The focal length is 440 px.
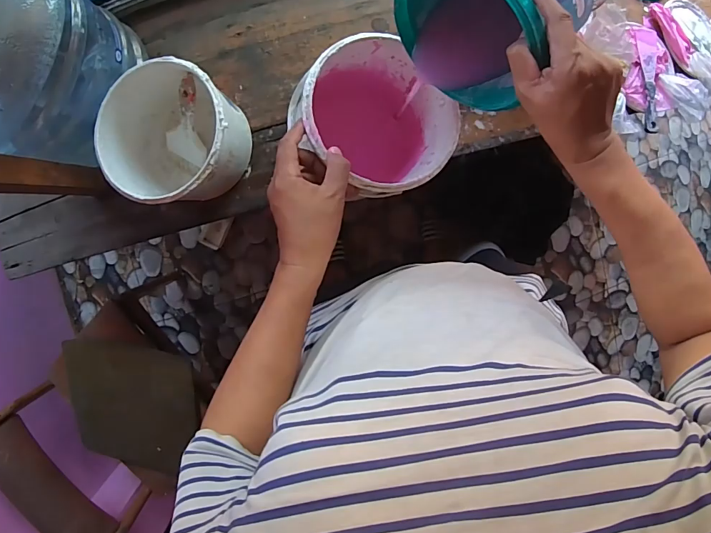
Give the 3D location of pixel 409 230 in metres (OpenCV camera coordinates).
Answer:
(0.165, -0.109, 1.344)

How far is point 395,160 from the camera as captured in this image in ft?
2.08

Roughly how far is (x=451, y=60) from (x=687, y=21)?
69.4 centimetres

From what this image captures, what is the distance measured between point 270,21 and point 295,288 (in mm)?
471

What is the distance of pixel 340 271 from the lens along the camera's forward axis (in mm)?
1372

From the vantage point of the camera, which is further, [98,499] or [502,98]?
[98,499]

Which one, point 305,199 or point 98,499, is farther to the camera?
point 98,499

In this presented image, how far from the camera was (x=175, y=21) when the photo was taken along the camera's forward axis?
24.28 inches

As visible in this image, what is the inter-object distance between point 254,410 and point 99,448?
1.00 metres

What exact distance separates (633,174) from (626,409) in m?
0.21

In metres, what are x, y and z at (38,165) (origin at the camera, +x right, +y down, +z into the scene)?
(-0.406, -0.113, 0.443)

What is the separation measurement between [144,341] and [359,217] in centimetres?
75.8

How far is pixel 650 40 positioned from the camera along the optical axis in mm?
614

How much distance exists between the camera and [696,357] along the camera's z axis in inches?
12.28

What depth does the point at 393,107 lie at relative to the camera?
606mm

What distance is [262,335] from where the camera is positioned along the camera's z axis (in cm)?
41.9

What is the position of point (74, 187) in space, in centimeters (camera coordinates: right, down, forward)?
(-40.4, -10.0, 53.0)

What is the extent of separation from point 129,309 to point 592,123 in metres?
1.02

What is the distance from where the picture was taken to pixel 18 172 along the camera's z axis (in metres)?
0.40

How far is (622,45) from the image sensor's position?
542mm
